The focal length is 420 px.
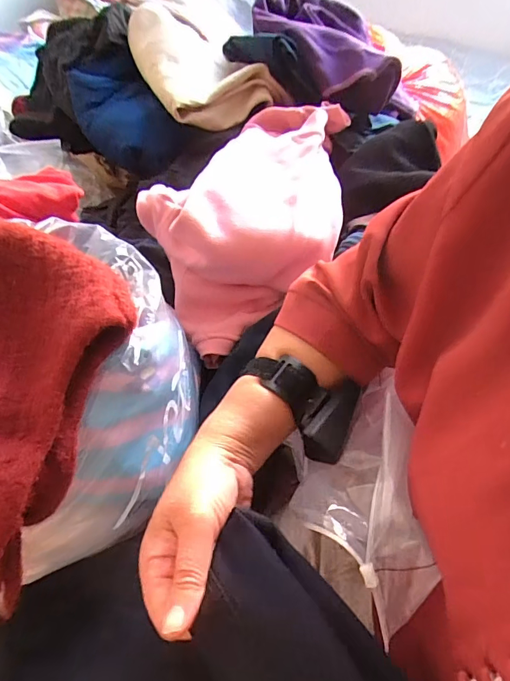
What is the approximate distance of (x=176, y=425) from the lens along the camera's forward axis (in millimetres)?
398

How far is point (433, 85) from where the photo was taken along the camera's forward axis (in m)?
0.849

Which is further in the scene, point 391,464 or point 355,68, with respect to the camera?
point 355,68

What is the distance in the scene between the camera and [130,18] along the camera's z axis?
65.4 centimetres

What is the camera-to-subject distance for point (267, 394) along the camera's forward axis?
0.338 meters

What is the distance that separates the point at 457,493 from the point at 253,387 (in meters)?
0.166

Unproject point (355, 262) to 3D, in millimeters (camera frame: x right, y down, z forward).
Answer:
(84, -65, 349)

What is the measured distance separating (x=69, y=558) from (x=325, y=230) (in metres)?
0.436

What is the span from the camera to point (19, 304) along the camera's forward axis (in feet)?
1.178

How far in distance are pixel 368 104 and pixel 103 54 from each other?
1.395 ft

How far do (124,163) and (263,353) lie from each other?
1.380 feet

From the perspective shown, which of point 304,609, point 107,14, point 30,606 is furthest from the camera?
point 107,14

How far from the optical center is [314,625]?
238 mm

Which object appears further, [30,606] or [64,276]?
[30,606]

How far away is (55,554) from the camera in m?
0.387

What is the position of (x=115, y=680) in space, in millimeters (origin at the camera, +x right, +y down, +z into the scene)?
(-117, 285, 354)

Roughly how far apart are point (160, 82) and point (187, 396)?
18.62 inches

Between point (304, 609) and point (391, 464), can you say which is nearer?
point (304, 609)

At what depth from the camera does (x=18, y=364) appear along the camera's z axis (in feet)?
1.148

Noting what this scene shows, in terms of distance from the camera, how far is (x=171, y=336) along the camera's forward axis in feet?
1.423

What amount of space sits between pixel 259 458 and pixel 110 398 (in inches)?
5.75

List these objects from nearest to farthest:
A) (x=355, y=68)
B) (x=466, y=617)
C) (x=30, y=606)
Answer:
1. (x=466, y=617)
2. (x=30, y=606)
3. (x=355, y=68)

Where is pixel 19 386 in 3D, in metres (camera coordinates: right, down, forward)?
(-0.189, 0.037, 0.338)
